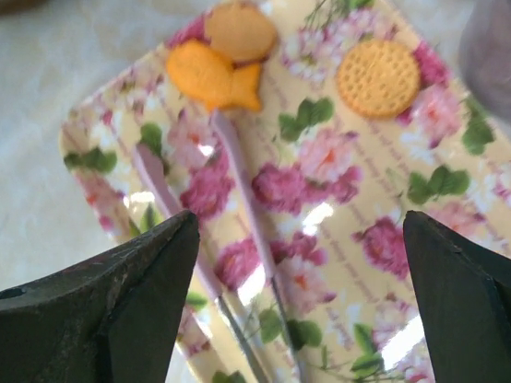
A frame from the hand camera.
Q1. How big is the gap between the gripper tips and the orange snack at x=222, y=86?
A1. 116 mm

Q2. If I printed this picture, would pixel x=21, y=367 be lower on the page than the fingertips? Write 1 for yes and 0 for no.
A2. 1

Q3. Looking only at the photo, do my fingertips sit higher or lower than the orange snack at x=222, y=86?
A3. Lower

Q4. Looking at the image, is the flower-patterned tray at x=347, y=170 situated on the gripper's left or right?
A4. Right

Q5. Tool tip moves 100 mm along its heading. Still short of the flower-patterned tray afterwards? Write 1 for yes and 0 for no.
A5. 0

